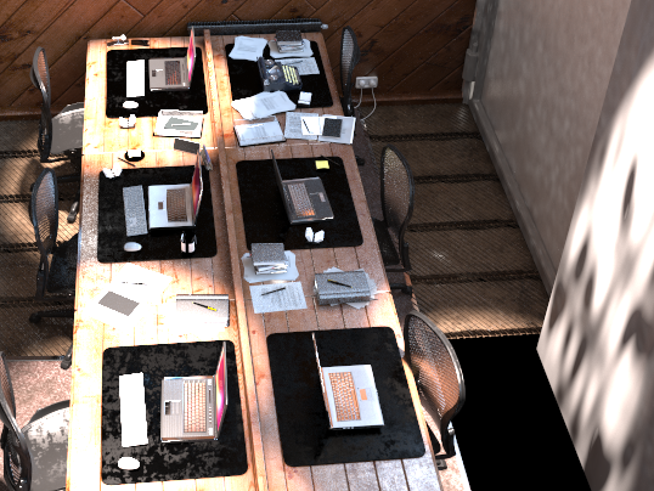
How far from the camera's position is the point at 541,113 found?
7.24 m

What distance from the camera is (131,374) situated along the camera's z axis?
5.47m

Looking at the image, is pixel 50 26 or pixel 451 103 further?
pixel 451 103

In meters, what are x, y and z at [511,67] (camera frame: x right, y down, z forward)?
(1.33, -1.29, 7.80)

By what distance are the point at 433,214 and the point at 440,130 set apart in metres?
1.01

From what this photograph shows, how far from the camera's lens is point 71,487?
4988 mm

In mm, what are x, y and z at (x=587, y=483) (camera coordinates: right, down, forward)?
(1433, 1305, 6127)

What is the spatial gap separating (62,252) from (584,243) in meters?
3.06

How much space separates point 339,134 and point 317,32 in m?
1.32

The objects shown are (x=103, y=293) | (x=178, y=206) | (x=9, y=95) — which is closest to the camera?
(x=103, y=293)

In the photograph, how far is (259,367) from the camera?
5591mm

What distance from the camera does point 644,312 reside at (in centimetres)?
512

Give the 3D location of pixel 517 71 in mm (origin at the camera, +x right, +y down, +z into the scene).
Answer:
(1347, -1239, 7672)

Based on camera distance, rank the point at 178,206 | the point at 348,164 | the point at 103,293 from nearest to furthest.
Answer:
the point at 103,293 < the point at 178,206 < the point at 348,164

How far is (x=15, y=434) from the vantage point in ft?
16.0

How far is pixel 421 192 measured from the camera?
7.88 meters

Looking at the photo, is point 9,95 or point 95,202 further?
point 9,95

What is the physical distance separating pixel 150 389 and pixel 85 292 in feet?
2.61

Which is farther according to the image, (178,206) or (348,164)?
(348,164)

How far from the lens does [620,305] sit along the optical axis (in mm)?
5384

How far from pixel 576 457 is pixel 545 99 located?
2343 millimetres

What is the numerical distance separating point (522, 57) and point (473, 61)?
2.84 ft

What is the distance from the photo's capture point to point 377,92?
28.3 ft
